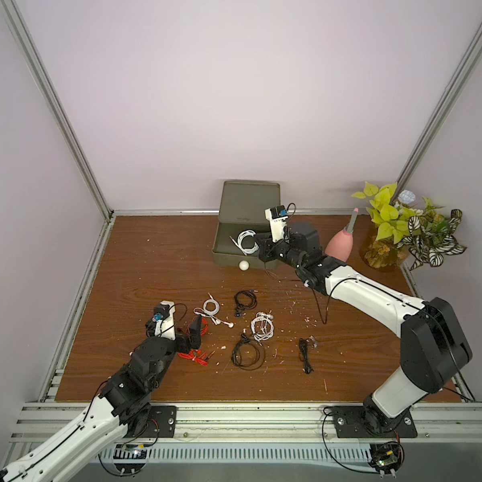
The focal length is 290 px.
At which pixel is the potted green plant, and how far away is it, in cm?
(387, 246), 96.2 cm
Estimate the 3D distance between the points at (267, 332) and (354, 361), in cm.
25.8
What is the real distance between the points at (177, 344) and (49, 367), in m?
0.476
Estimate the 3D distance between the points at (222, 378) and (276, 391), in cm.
15.3
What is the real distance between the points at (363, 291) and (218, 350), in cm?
49.0
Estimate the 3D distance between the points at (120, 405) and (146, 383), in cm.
6.0
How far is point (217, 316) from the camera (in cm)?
94.2
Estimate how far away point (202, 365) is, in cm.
83.1
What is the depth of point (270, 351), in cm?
86.8
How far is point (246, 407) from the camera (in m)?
0.786
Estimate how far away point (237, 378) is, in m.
0.824
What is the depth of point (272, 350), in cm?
87.1
